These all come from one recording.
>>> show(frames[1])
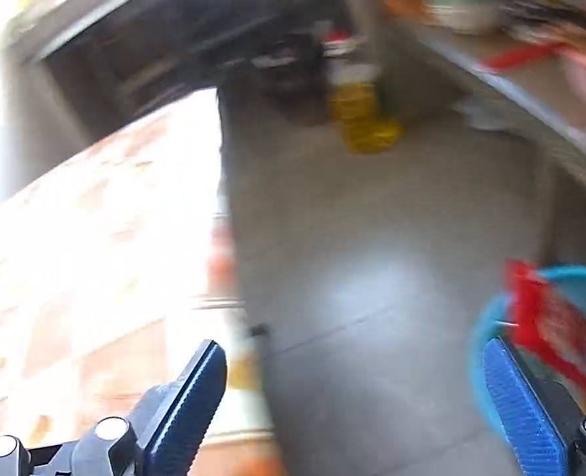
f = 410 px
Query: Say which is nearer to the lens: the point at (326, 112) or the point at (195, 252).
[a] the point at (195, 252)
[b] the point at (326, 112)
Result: a
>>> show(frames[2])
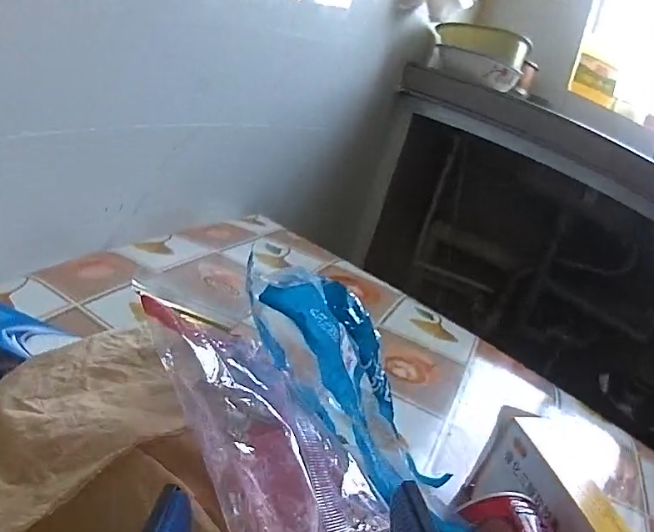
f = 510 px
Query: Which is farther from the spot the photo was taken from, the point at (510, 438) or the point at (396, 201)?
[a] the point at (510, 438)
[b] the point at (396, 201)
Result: b
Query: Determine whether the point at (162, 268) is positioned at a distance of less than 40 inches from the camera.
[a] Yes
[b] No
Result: a
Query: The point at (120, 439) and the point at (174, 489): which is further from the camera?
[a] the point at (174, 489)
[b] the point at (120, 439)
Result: b
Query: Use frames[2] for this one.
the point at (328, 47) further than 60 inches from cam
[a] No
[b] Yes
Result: a
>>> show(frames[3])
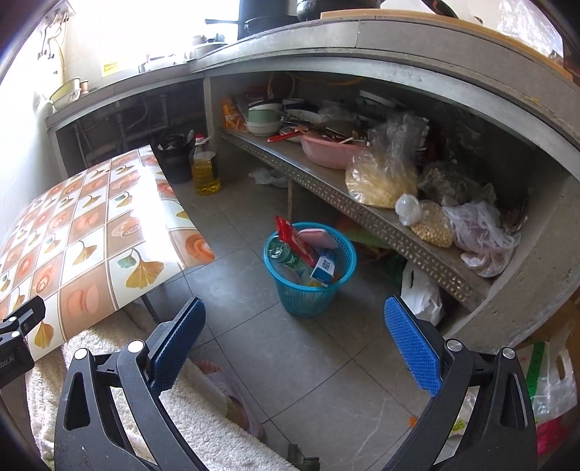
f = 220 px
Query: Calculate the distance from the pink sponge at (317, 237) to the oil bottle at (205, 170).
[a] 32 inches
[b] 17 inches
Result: a
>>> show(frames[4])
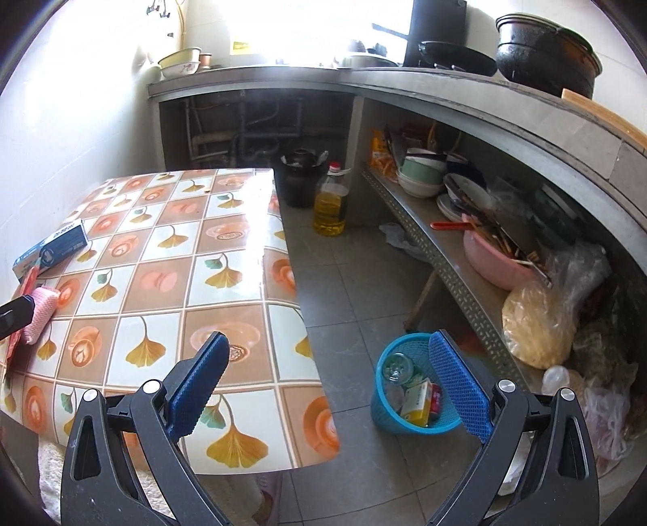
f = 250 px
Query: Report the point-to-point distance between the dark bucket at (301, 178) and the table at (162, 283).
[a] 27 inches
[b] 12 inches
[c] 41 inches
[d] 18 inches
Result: c
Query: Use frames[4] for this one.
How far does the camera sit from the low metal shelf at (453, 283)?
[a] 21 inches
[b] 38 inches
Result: a
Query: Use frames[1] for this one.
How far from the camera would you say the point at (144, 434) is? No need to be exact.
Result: 3 inches.
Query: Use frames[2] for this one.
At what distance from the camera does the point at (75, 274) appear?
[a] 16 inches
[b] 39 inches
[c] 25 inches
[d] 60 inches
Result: a
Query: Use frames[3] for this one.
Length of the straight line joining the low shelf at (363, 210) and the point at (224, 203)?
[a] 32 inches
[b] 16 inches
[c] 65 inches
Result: a
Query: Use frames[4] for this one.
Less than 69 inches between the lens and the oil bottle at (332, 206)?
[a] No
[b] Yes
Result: b
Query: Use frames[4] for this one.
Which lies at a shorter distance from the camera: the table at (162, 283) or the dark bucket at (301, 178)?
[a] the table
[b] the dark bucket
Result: a
